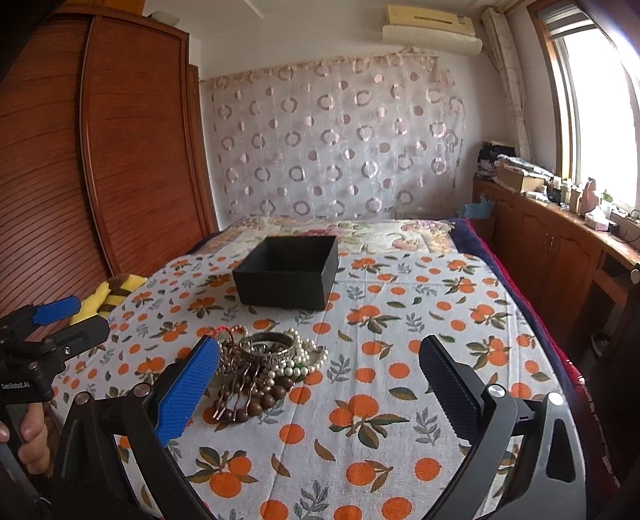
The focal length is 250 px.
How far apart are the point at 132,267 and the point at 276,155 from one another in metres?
1.606

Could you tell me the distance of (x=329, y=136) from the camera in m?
1.871

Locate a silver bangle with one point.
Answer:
[272,347]

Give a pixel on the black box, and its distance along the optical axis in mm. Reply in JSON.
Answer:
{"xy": [288, 276], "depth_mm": 304}

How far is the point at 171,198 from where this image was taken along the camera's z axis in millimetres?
1075

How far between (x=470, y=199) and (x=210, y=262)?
2.213 m

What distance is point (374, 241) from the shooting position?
3.868 feet

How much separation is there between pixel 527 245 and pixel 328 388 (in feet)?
5.256

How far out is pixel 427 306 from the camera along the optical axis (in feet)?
1.000

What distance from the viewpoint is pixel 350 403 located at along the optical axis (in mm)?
196

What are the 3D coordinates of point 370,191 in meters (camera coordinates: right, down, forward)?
(0.453, -0.690, 2.050)

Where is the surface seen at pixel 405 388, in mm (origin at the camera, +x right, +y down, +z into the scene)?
(81, 111, 203)

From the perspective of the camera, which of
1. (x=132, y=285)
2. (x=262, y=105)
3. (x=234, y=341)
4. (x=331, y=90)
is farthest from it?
(x=262, y=105)

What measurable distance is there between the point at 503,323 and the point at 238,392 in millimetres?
324

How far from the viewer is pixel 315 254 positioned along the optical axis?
41.2 centimetres

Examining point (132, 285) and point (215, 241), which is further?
point (215, 241)

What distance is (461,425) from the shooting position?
59 mm

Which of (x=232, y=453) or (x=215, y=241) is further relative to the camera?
(x=215, y=241)

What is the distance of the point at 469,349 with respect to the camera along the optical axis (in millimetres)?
228
